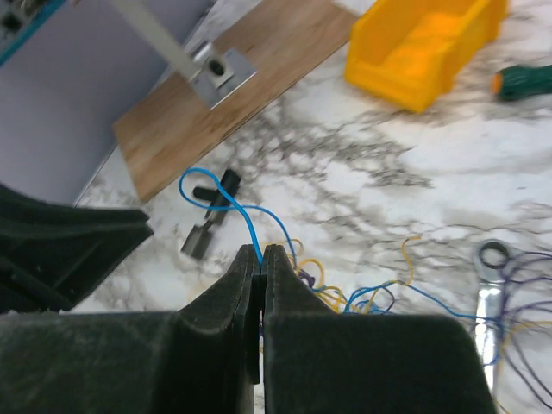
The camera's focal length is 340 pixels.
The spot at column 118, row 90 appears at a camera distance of 66.3 cm.
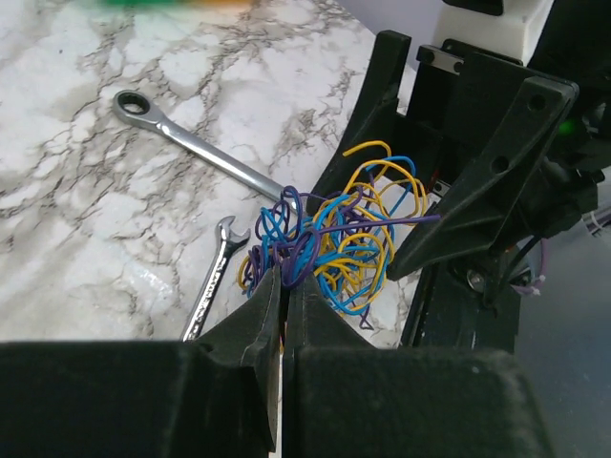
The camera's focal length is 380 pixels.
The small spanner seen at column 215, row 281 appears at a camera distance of 28.6 cm.
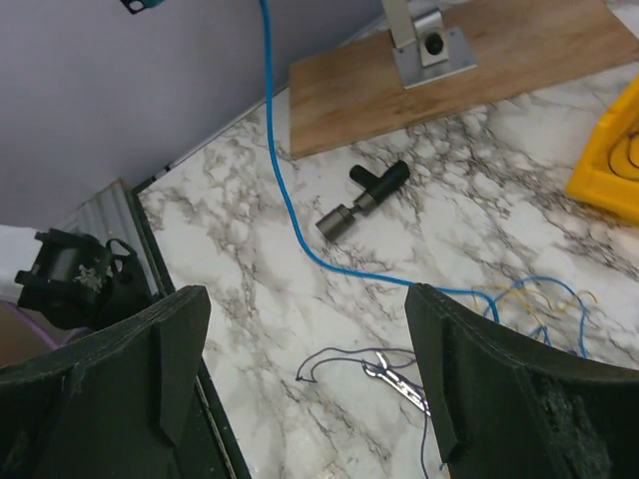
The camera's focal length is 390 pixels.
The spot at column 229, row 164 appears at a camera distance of 60.3 cm.
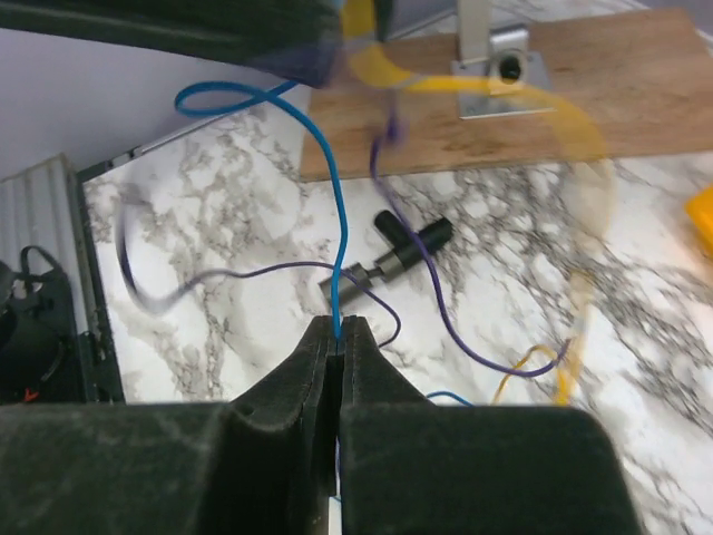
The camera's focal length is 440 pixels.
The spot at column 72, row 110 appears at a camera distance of 52.3 cm.
